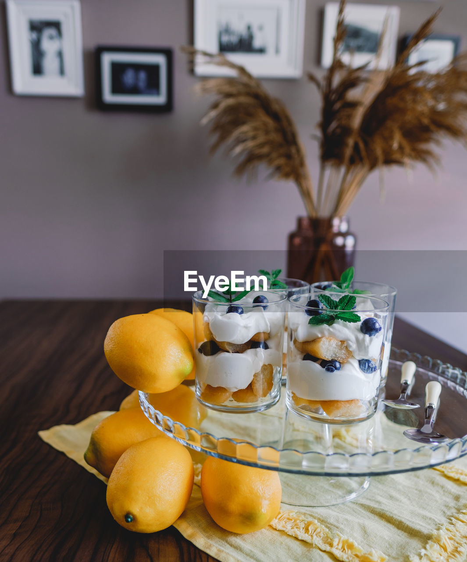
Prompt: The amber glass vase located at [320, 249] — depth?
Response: roughly 1.045 m

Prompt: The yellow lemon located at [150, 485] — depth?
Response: roughly 0.463 m

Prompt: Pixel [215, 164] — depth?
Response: roughly 1.283 m

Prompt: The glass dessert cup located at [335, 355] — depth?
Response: roughly 0.523 m

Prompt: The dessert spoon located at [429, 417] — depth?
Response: roughly 0.555 m

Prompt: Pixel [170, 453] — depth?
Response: roughly 0.484 m

